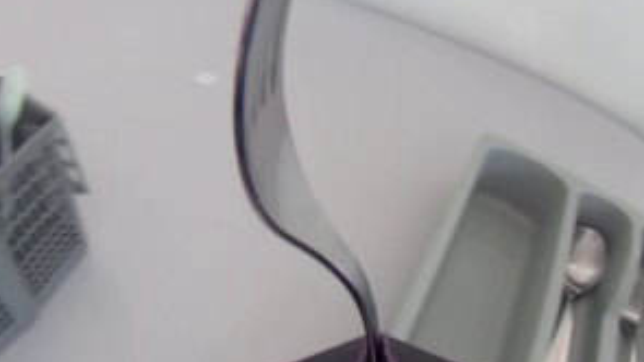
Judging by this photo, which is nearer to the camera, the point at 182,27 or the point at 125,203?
the point at 125,203

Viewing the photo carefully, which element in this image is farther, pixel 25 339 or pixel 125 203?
pixel 125 203

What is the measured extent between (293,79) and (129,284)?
275 millimetres

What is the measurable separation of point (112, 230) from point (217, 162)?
0.105m

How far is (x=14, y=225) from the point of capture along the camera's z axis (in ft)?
0.783

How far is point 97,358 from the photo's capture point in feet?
0.895

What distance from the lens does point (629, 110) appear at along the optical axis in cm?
58.2

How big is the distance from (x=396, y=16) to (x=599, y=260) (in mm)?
436

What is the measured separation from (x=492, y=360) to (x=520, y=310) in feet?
0.139

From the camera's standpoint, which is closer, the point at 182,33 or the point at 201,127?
the point at 201,127

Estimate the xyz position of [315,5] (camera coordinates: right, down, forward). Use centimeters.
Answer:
(-1.3, -23.4, 63.5)

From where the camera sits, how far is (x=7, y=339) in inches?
10.33

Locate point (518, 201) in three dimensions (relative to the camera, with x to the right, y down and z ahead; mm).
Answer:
(167, 17, 402)

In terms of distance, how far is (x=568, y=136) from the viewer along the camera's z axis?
20.62 inches

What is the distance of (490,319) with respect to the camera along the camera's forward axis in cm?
33.2

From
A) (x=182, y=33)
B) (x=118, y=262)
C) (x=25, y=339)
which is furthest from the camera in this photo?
(x=182, y=33)

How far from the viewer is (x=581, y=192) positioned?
36.4 cm

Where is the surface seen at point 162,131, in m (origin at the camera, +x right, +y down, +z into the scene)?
(-0.140, -0.044, 0.421)

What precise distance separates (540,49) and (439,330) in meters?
0.442

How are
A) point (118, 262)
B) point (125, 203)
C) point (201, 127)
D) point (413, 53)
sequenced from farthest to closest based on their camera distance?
point (413, 53)
point (201, 127)
point (125, 203)
point (118, 262)

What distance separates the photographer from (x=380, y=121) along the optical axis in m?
0.476

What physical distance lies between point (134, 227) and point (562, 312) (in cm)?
32.7

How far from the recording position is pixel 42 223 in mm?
263
